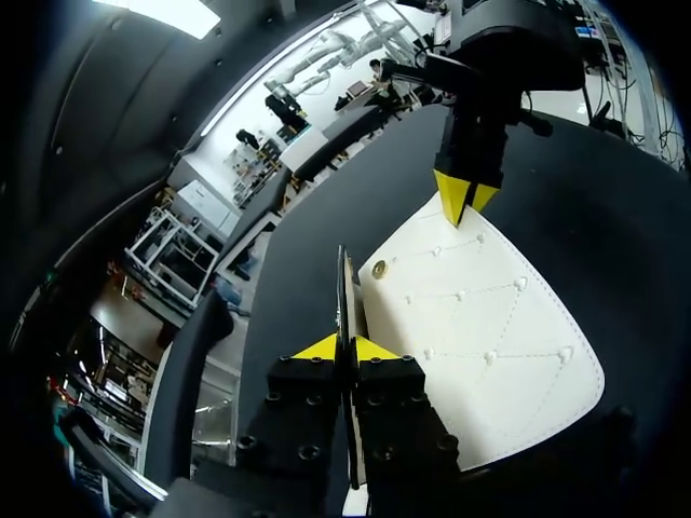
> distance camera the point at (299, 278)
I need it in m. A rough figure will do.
around 0.4 meters
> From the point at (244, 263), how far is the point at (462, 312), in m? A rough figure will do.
around 1.7 meters
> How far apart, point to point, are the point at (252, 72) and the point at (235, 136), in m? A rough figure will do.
around 1.6 meters
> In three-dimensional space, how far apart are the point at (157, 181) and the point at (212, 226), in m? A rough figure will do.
around 2.2 meters
